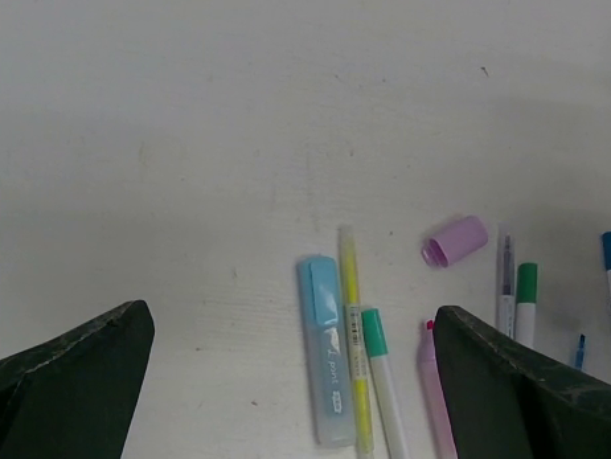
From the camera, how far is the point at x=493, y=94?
That's 41.6 cm.

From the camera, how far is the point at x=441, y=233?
That's 35.6 cm.

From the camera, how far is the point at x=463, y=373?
That's 12.1 cm.

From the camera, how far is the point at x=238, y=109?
That's 36.1 cm.

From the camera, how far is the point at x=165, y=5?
That's 36.9 cm.

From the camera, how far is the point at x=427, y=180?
That's 38.1 cm.

